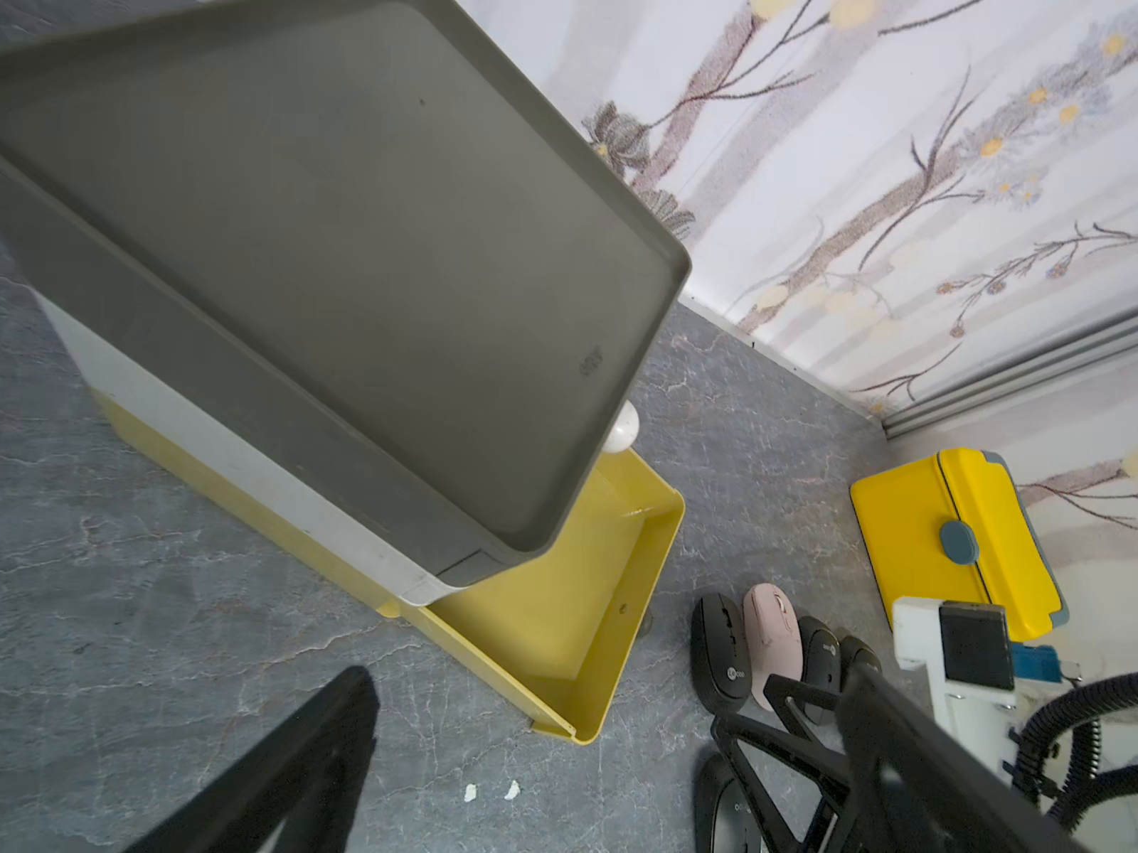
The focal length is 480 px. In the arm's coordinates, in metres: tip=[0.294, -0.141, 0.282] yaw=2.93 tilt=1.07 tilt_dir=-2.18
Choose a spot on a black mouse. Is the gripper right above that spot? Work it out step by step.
Black mouse: at (722, 673)
Spot straight below the gripper: (477, 689)
Offset right in the picture ≈ 0.293 m
Offset up in the picture ≈ 0.009 m
Picture right, in the arm's axes = (cos(yaw), sin(yaw)) = (cos(2.93), sin(2.93)) = (-0.978, 0.210)
Picture up, in the arm's axes = (-sin(yaw), cos(yaw)) = (-0.210, -0.978)
Move = offset right * picture right + offset up * picture up = 0.293 * (-0.978, 0.210) + 0.009 * (-0.210, -0.978) = (-0.288, 0.053) m
New position = tip + move = (0.294, -0.141) + (-0.288, 0.053) = (0.006, -0.088) m
Length of the move = sqrt((-0.288)^2 + 0.053^2) = 0.293 m
Lined up (within 0.02 m)? 0.293 >= 0.02, so no
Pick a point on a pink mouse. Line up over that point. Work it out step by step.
Pink mouse: at (769, 617)
Spot straight below the gripper: (477, 689)
Offset right in the picture ≈ 0.367 m
Offset up in the picture ≈ 0.056 m
Picture right, in the arm's axes = (cos(yaw), sin(yaw)) = (cos(2.93), sin(2.93)) = (-0.978, 0.210)
Picture up, in the arm's axes = (-sin(yaw), cos(yaw)) = (-0.210, -0.978)
Move = offset right * picture right + offset up * picture up = 0.367 * (-0.978, 0.210) + 0.056 * (-0.210, -0.978) = (-0.371, 0.022) m
New position = tip + move = (0.294, -0.141) + (-0.371, 0.022) = (-0.077, -0.119) m
Length of the move = sqrt((-0.371)^2 + 0.022^2) = 0.372 m
Lined up to begin with (within 0.02 m)? 0.372 >= 0.02, so no
